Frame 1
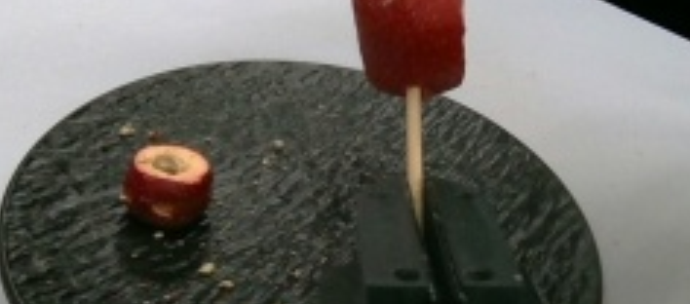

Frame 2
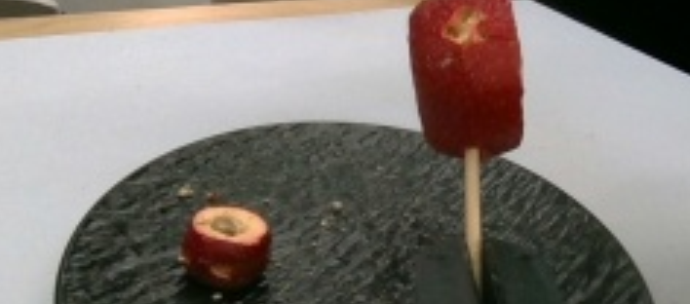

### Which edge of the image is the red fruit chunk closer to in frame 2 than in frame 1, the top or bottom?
Bottom.

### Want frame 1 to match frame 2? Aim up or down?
Up.

